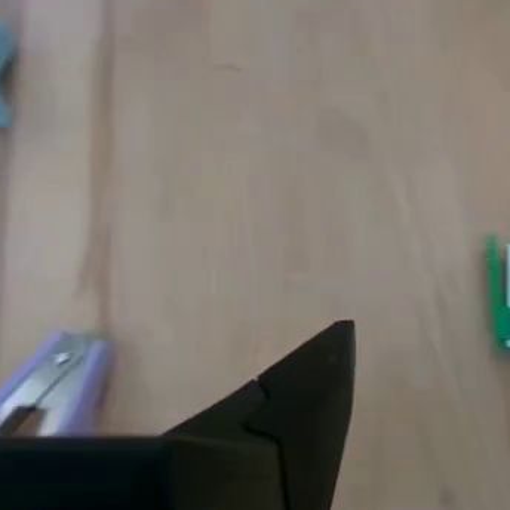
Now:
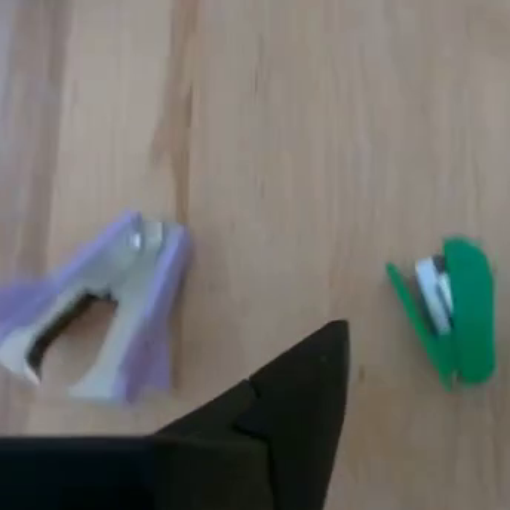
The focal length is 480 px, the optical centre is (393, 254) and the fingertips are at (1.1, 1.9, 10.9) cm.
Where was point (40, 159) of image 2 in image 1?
out of view
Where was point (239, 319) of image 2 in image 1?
[157, 414]
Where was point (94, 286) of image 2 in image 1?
[28, 400]
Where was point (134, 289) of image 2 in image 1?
[61, 397]
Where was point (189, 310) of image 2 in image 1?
[112, 410]
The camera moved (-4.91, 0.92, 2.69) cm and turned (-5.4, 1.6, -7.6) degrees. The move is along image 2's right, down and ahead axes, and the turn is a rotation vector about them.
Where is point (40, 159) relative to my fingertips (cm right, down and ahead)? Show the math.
In image 1: out of view, so can't triangulate
Depth ≈ 16.1 cm
Right of the camera ≈ -12.0 cm
Down from the camera ≈ -3.2 cm
From the fingertips = (right, down, depth) − fingertips = (-12.0, -3.2, 16.1) − (1.1, 1.9, 10.9) = (-13.1, -5.1, 5.2) cm
Between the fingers? no
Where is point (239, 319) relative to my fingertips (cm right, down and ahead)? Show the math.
In image 1: (157, 414)
Lens distortion: small
Corrected for the turn = (157, 414) rotated by (5.4, -1.6, 7.6) degrees = (130, 334)
Disparity in x = 130 − 239 = -109 px
Pixels from centre = 130 − 393 = -263 px
Depth = (focal length × move right − pixels from centre × move ahead) ÷ disparity = (480 × (-4.91) − (-263) × 2.69) ÷ (-109) = (-2356.8 − (-707.47)) ÷ (-109) = -1649.33 ÷ (-109) = 15.1 cm
Right of the camera = (x − centre x) × depth ÷ focal length = (239 − 393) × 15.1 ÷ 480 = -4.8 cm
Down from the camera = (y − centre y) × depth ÷ focal length = (319 − 254) × 15.1 ÷ 480 = 2.0 cm
From the fingertips = (right, down, depth) − fingertips = (-4.8, 2.0, 15.1) − (1.1, 1.9, 10.9) = (-5.9, 0.1, 4.2) cm
Between the fingers? no
